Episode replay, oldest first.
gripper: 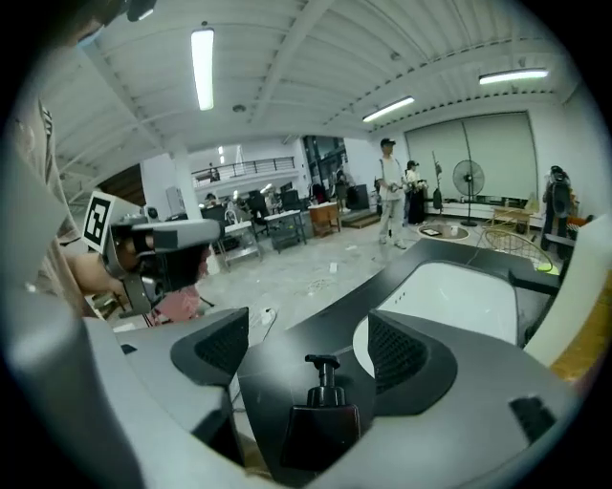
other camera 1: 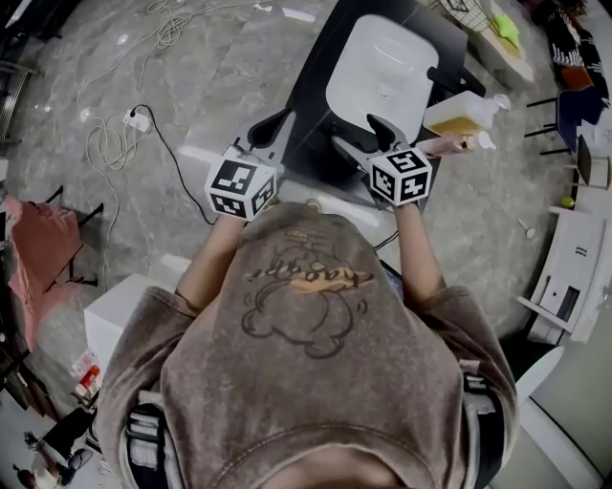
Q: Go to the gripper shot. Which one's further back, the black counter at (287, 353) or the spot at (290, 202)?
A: The farther one is the spot at (290, 202).
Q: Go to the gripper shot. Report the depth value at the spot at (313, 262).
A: 2.27m.
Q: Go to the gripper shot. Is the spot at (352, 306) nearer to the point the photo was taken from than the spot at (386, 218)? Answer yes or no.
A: yes
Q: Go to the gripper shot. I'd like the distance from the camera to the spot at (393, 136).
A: 3.39m from the camera.
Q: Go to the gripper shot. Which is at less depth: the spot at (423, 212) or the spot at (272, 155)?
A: That's the spot at (423, 212).
